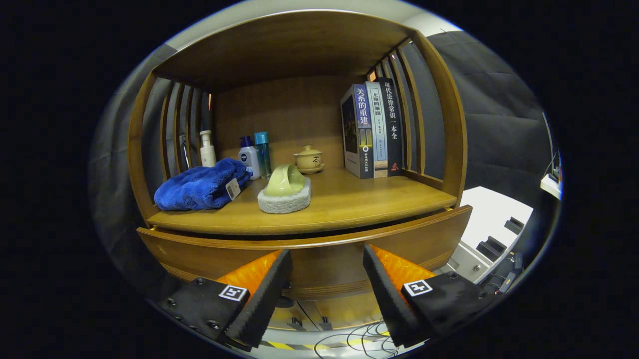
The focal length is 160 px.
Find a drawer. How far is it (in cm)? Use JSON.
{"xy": [319, 252], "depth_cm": 13.3}
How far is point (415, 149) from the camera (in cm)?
31.2
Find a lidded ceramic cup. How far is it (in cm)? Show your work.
Location: (309, 159)
Opposite edges: (295, 162), (321, 157)
Apparent size = sqrt((321 - 295)**2 + (162 - 157)**2) = 26 px
Real size ~ 7.5 cm
Distance = focal length * real size / apparent size = 160 * 7.5 / 26 = 46.2 cm
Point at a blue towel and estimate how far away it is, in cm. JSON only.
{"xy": [199, 186], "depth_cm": 20.9}
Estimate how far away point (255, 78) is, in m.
0.39
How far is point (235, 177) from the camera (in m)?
0.32
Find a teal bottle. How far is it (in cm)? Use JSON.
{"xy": [262, 152], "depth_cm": 43.2}
